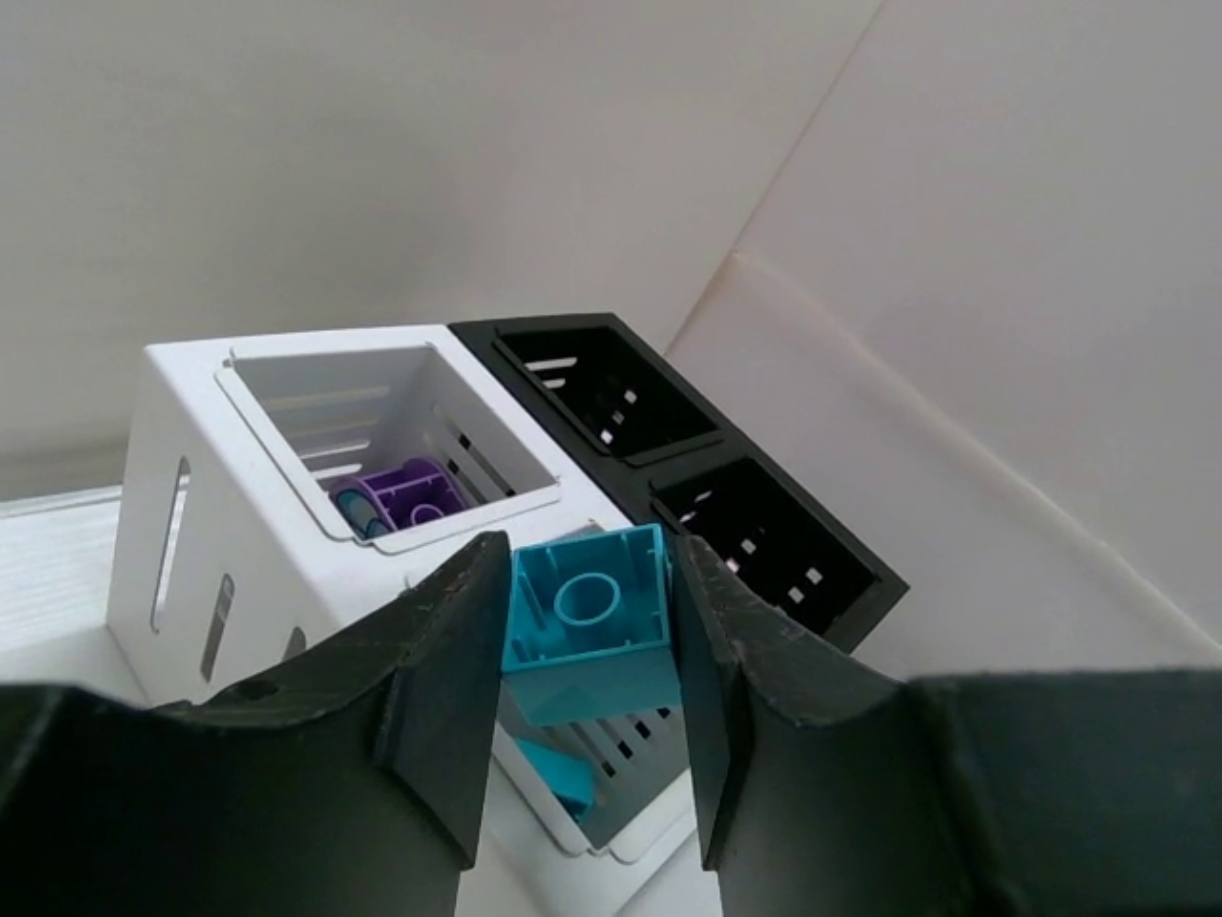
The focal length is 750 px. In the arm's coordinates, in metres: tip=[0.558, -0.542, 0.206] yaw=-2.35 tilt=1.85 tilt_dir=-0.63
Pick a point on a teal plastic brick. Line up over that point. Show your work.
Teal plastic brick: at (583, 612)
Spot straight below the gripper: (579, 561)
Error right in the picture ≈ 0.004 m
Error up in the picture ≈ -0.006 m
Picture right, in the arm's axes = (cos(yaw), sin(yaw)) = (cos(-2.35), sin(-2.35)) = (-0.703, -0.711)
Picture up, in the arm's axes = (-sin(yaw), cos(yaw)) = (0.711, -0.703)
Move = error right × picture right + error up × picture up = 0.004 × (-0.703, -0.711) + (-0.006) × (0.711, -0.703) = (-0.007, 0.001) m
New position = tip + move = (0.558, -0.542) + (-0.007, 0.001) = (0.551, -0.541) m
Length of the move = √((-0.007)² + 0.001²) = 0.007 m
Lined up to begin with (within 0.02 m)? 0.007 < 0.02, so yes
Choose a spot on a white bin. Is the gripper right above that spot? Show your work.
White bin: at (191, 535)
Spot straight below the gripper: (579, 561)
Error right in the picture ≈ -0.084 m
Error up in the picture ≈ 0.048 m
Picture right, in the arm's axes = (cos(yaw), sin(yaw)) = (cos(-2.35), sin(-2.35)) = (-0.703, -0.711)
Picture up, in the arm's axes = (-sin(yaw), cos(yaw)) = (0.711, -0.703)
Move = error right × picture right + error up × picture up = -0.084 × (-0.703, -0.711) + 0.048 × (0.711, -0.703) = (0.093, 0.026) m
New position = tip + move = (0.558, -0.542) + (0.093, 0.026) = (0.651, -0.516) m
Length of the move = √(0.093² + 0.026²) = 0.097 m
Lined up (within 0.02 m)? 0.097 ≥ 0.02, so no
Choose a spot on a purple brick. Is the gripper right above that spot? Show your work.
Purple brick: at (411, 491)
Spot straight below the gripper: (579, 561)
Error right in the picture ≈ -0.032 m
Error up in the picture ≈ 0.099 m
Picture right, in the arm's axes = (cos(yaw), sin(yaw)) = (cos(-2.35), sin(-2.35)) = (-0.703, -0.711)
Picture up, in the arm's axes = (-sin(yaw), cos(yaw)) = (0.711, -0.703)
Move = error right × picture right + error up × picture up = -0.032 × (-0.703, -0.711) + 0.099 × (0.711, -0.703) = (0.093, -0.047) m
New position = tip + move = (0.558, -0.542) + (0.093, -0.047) = (0.651, -0.589) m
Length of the move = √(0.093² + (-0.047)²) = 0.104 m
Lined up (within 0.02 m)? 0.104 ≥ 0.02, so no
